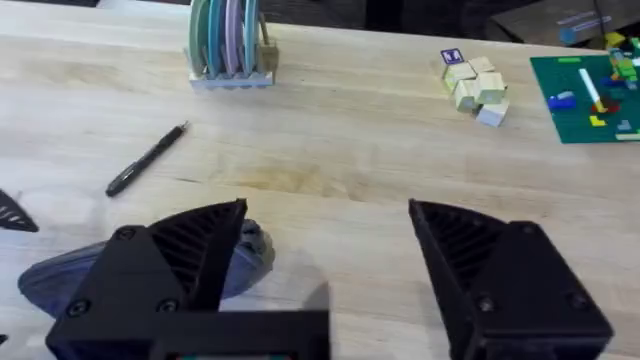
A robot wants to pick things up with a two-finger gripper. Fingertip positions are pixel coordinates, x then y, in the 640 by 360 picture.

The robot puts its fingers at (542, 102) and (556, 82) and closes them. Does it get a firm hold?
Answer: No

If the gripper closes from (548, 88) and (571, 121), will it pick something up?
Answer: Yes

